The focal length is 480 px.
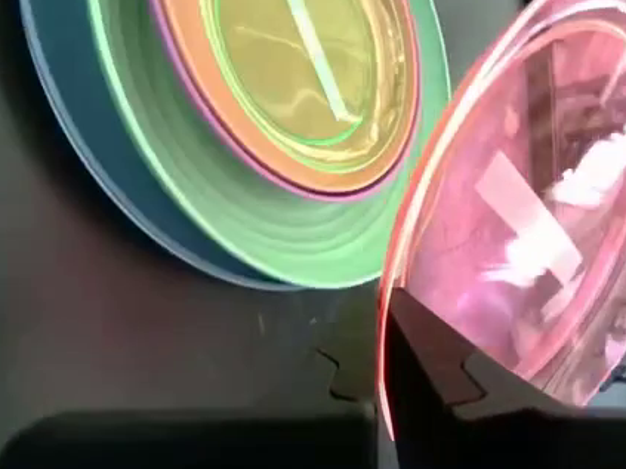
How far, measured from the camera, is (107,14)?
0.17m

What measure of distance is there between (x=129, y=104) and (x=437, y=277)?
4.93 inches

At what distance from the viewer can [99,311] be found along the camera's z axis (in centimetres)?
20.4

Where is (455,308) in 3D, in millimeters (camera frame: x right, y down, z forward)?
(43, 23, 144)

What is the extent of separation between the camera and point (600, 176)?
163 mm

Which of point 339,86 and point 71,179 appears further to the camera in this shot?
point 339,86

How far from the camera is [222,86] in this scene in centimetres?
20.7

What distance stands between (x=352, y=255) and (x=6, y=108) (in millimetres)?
160

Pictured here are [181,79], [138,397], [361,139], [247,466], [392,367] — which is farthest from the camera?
[361,139]

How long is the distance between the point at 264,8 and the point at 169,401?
0.20 m

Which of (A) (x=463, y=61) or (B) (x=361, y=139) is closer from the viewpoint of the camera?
(B) (x=361, y=139)

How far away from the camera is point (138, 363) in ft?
0.70

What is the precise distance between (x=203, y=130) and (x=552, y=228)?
0.454 feet

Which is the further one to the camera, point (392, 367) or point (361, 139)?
point (361, 139)

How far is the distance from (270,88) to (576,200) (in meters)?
0.15

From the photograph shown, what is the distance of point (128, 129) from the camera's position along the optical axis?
0.18m

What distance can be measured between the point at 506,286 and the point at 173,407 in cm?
15.8

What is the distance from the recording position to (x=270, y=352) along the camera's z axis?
26.1cm

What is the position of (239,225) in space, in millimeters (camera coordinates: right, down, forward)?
(-31, -4, 204)

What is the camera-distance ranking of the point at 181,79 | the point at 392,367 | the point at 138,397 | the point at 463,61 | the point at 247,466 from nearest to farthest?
1. the point at 247,466
2. the point at 392,367
3. the point at 181,79
4. the point at 138,397
5. the point at 463,61

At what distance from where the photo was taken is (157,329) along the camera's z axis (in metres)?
0.22

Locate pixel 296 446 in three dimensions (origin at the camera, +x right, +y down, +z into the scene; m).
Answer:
(-0.001, 0.015, 0.035)

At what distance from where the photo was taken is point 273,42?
24.4cm
